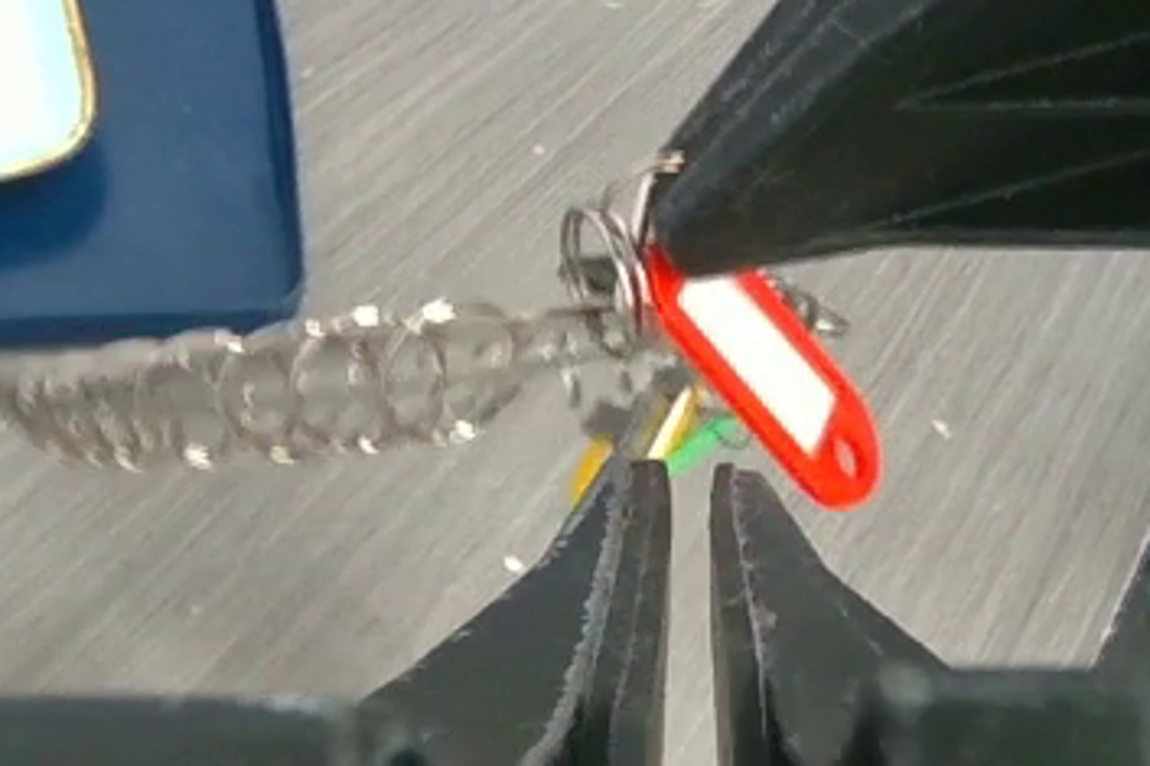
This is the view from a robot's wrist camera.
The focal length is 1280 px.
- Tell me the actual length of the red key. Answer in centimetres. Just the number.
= 3.8
